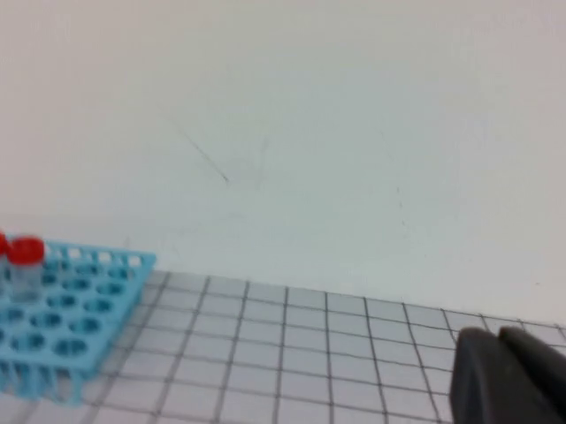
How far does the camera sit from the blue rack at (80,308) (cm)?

I'd estimate 48.7cm.

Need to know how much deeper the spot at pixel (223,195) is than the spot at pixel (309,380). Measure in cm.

Roughly 11.1cm.

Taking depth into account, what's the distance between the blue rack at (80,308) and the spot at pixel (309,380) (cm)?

Just about 22.1cm.

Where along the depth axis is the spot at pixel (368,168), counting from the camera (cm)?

Depth: 59.4cm.

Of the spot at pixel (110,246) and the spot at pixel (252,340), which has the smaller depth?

Closer: the spot at pixel (252,340)

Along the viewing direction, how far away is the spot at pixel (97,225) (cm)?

64.6cm, roughly.

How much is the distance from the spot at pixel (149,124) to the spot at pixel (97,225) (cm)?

It's about 14.7cm.

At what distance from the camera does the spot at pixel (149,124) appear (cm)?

The camera is 59.1cm from the spot at pixel (149,124).

